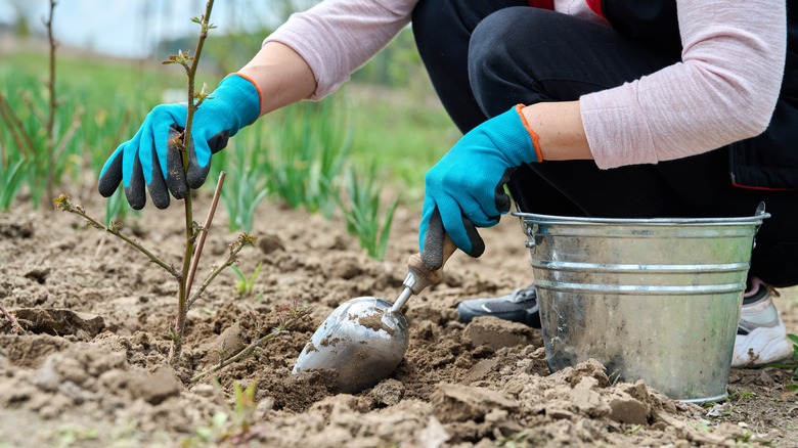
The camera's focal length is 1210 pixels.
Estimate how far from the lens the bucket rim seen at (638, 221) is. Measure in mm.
approx. 1249 mm
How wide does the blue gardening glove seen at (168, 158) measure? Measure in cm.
approx. 9.8 cm
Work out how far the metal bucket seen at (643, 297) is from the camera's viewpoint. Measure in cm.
approx. 128.0 cm
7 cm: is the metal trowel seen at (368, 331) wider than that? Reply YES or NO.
YES
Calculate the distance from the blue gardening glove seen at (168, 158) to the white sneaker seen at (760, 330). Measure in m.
approx. 0.746 m
